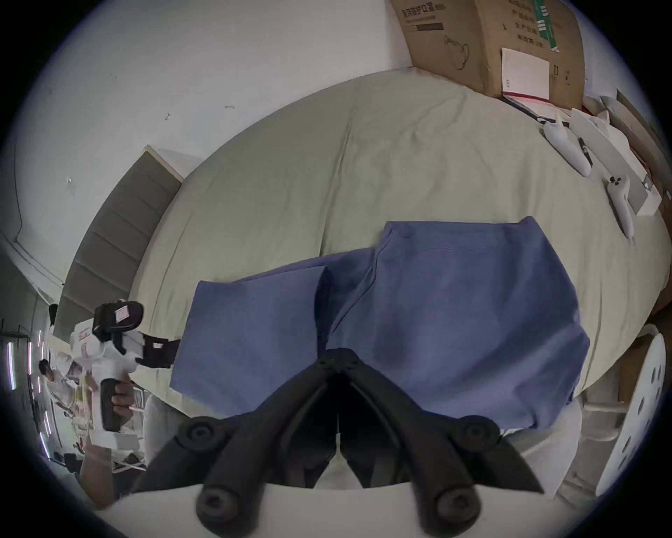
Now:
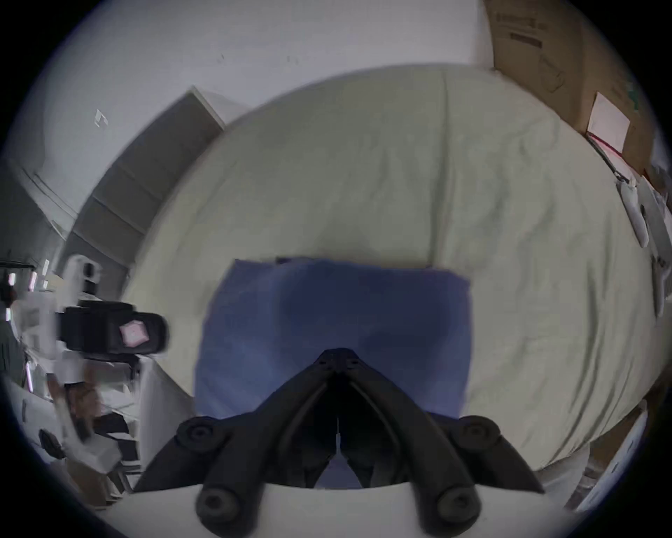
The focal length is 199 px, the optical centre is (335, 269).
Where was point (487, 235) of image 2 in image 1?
[363, 227]
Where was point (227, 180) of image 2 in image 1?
[187, 232]
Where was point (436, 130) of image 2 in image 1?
[334, 150]
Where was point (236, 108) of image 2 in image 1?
[190, 161]
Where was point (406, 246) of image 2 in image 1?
[299, 255]
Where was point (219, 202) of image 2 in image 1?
[183, 252]
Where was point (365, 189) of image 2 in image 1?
[275, 219]
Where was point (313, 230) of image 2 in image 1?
[242, 260]
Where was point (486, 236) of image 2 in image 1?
[362, 229]
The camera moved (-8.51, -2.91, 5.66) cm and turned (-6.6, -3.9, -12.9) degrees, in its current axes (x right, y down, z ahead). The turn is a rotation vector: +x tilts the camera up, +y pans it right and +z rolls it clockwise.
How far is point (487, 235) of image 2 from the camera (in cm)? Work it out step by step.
In image 1: (363, 227)
Lens distortion: too large to triangulate
Estimated depth: about 15.1 cm
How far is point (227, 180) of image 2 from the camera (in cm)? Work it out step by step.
In image 1: (187, 232)
Lens distortion: too large to triangulate
Estimated depth: about 38.5 cm
